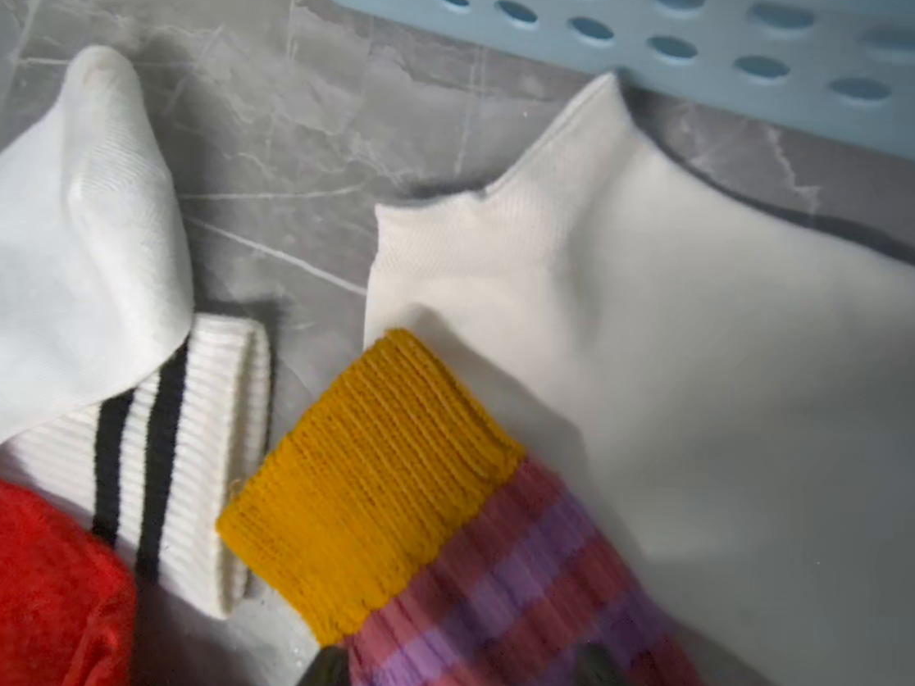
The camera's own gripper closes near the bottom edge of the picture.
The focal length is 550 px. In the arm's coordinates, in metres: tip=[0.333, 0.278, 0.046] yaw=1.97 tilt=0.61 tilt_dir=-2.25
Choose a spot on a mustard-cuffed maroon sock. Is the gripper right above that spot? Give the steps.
Mustard-cuffed maroon sock: at (425, 529)
Spot straight below the gripper: (468, 644)
Gap right in the image ≈ -0.010 m
Gap up in the image ≈ 0.020 m
Image right, in the arm's axes = (cos(yaw), sin(yaw)) = (cos(1.97), sin(1.97)) = (-0.389, 0.921)
Image up, in the arm's axes = (-sin(yaw), cos(yaw)) = (-0.921, -0.389)
Move = gap right · image right + gap up · image up = -0.010 · (-0.389, 0.921) + 0.020 · (-0.921, -0.389) = (-0.015, -0.017) m
New position = tip + move = (0.333, 0.278) + (-0.015, -0.017) = (0.318, 0.261) m
Length of the move = √((-0.015)² + (-0.017)²) = 0.023 m
Lined up (within 0.02 m)? 0.023 ≥ 0.02, so no
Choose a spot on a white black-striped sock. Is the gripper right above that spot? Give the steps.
White black-striped sock: at (781, 412)
Spot straight below the gripper: (468, 644)
Gap right in the image ≈ 0.058 m
Gap up in the image ≈ 0.043 m
Image right, in the arm's axes = (cos(yaw), sin(yaw)) = (cos(1.97), sin(1.97)) = (-0.389, 0.921)
Image up, in the arm's axes = (-sin(yaw), cos(yaw)) = (-0.921, -0.389)
Move = gap right · image right + gap up · image up = 0.058 · (-0.389, 0.921) + 0.043 · (-0.921, -0.389) = (-0.062, 0.037) m
New position = tip + move = (0.333, 0.278) + (-0.062, 0.037) = (0.271, 0.315) m
Length of the move = √((-0.062)² + 0.037²) = 0.072 m
Lined up (within 0.02 m)? 0.072 ≥ 0.02, so no
